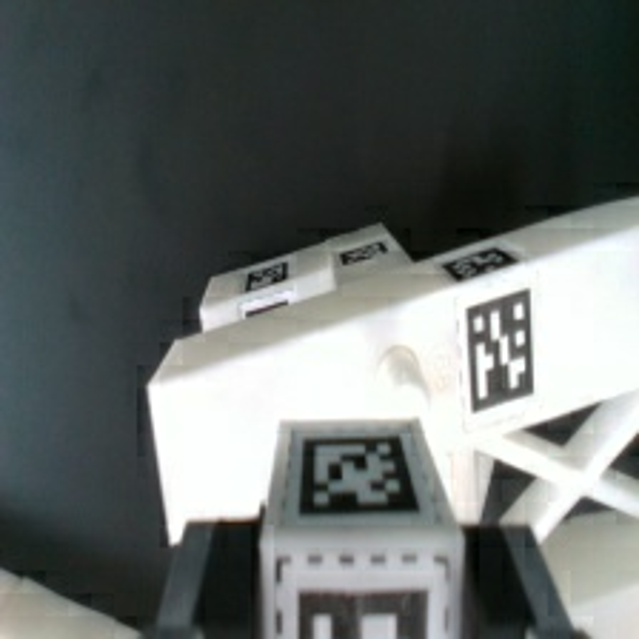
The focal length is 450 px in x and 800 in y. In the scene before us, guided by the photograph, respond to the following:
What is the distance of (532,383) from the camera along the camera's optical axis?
14.2cm

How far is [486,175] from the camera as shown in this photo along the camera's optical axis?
0.234m

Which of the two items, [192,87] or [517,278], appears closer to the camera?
[517,278]

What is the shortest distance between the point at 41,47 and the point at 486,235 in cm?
22.6

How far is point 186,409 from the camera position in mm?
137

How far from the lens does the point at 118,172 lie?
0.733 feet

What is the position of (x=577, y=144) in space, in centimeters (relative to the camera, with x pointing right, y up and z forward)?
(13.2, 5.0, 23.5)

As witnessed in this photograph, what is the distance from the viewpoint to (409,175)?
232 mm

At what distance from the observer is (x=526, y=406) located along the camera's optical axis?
14.3 centimetres

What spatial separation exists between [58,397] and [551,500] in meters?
0.231

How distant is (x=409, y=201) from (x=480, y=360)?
4.03 inches

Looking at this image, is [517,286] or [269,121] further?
[269,121]

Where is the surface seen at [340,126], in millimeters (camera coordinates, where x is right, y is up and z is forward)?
(9, 53, 227)

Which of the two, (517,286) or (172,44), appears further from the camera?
(172,44)

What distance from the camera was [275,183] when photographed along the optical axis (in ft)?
0.750

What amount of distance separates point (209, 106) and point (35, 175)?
0.087 metres

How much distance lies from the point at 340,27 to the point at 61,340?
16.7 centimetres

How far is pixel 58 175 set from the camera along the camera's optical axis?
22.2cm

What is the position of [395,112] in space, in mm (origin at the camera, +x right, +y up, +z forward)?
(36, 57, 228)

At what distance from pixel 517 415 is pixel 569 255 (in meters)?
0.032

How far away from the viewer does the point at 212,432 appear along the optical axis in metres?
0.138
